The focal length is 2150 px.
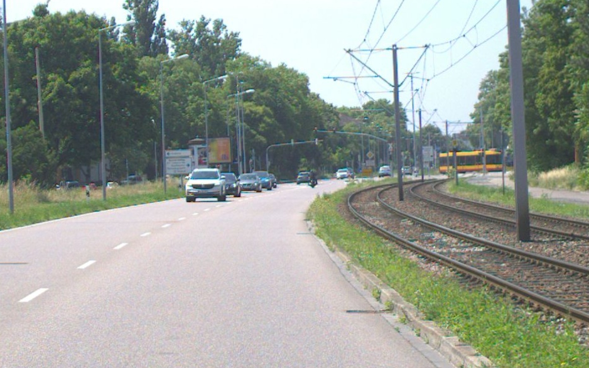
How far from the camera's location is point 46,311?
25.4 m

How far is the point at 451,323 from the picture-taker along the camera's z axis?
71.1 ft

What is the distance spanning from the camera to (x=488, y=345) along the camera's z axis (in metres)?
18.3

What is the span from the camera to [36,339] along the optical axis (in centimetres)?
2081

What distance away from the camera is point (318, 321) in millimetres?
24283

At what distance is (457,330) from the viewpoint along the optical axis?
20.9 m

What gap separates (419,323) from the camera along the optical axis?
76.2 ft

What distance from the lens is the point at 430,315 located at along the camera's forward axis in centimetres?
2344
